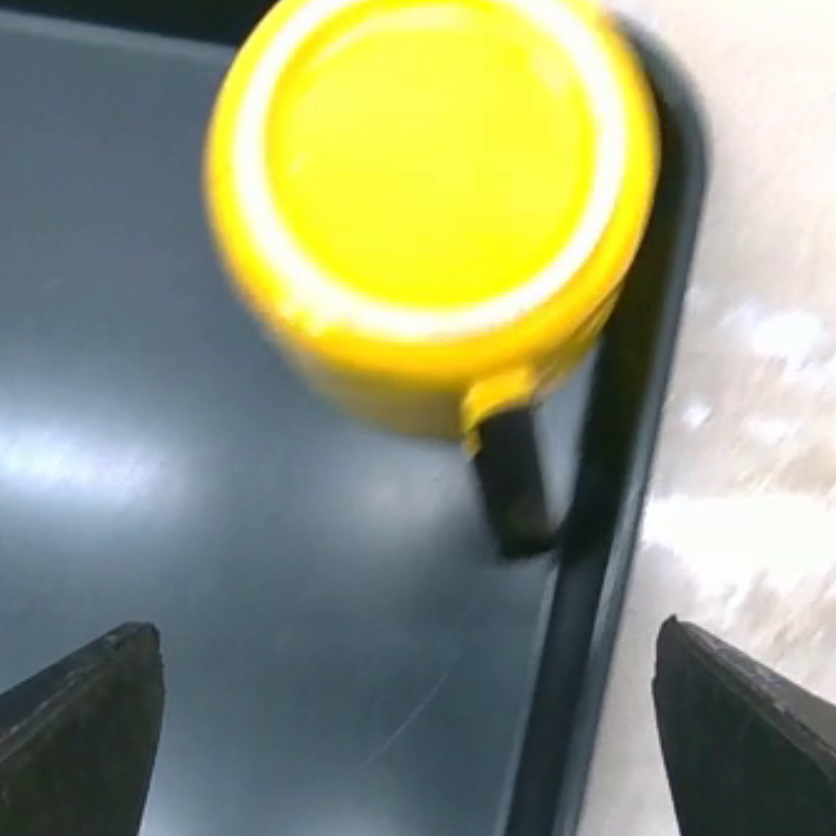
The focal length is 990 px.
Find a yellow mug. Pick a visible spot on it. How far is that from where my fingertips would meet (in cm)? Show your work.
Where the fingertips would meet: pixel (404, 645), depth ≈ 14.9 cm
Yellow mug: pixel (435, 138), depth ≈ 17.6 cm
Forward = object depth - fingertip depth = 17.6 - 14.9 = 2.7 cm
Right of the fingertips ≈ 0.5 cm
Down from the fingertips ≈ -8.8 cm
Straight-line distance = √(forward² + right² + down²) = √(2.7² + 0.5² + (-8.8)²) = 9.2 cm
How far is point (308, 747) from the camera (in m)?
0.260
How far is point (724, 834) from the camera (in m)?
0.114
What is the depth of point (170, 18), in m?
0.257
